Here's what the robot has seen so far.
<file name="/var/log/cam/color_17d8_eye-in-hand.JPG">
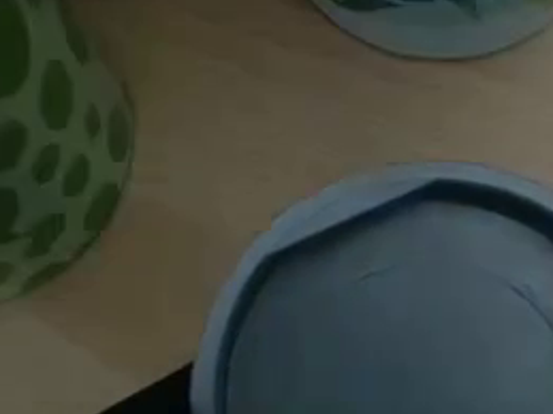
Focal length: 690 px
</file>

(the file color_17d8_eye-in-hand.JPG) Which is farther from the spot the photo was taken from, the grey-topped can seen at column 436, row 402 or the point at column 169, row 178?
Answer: The point at column 169, row 178.
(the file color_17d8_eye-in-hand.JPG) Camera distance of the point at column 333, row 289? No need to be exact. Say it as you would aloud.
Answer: Ten centimetres.
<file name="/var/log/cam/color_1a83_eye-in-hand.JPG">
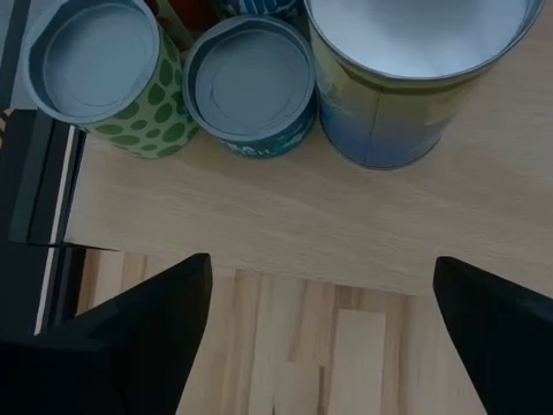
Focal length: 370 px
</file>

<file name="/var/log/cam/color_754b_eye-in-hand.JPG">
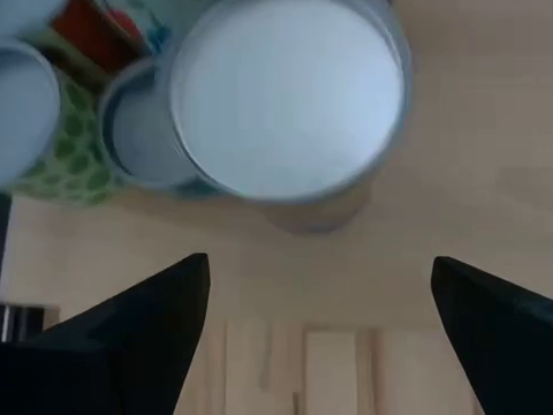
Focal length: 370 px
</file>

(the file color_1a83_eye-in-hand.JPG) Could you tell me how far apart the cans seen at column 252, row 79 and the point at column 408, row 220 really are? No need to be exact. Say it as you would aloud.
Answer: Eleven centimetres.
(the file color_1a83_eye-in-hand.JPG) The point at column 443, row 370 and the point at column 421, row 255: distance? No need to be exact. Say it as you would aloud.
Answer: Eighteen centimetres.
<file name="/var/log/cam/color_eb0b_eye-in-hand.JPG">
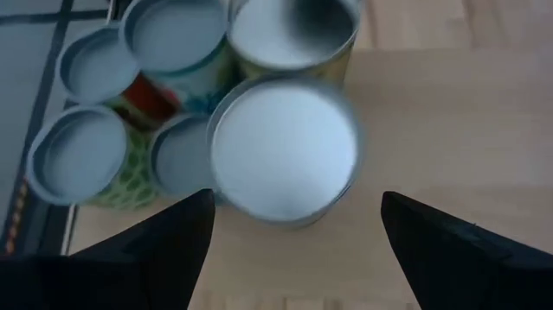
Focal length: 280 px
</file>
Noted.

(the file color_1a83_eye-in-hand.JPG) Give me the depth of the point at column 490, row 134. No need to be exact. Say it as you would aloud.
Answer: Nineteen centimetres.
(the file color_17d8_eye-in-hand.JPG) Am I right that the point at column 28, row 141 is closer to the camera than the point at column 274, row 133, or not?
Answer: Yep.
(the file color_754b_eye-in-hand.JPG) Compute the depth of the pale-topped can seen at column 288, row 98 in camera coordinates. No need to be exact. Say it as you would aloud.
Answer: Ten centimetres.
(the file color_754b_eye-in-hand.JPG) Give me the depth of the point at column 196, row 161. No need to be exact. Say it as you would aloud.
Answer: Ten centimetres.
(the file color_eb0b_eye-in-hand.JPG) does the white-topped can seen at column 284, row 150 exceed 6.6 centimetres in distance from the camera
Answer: Yep.
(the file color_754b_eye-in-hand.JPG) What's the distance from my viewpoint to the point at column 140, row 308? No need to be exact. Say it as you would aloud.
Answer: Seven centimetres.
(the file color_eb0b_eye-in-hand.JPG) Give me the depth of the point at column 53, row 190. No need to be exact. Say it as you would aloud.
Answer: Seventeen centimetres.
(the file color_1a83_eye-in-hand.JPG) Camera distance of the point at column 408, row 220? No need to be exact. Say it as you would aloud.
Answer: Nineteen centimetres.
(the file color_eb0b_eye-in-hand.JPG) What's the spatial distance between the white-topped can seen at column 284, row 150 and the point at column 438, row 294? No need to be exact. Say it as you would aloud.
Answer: Seven centimetres.
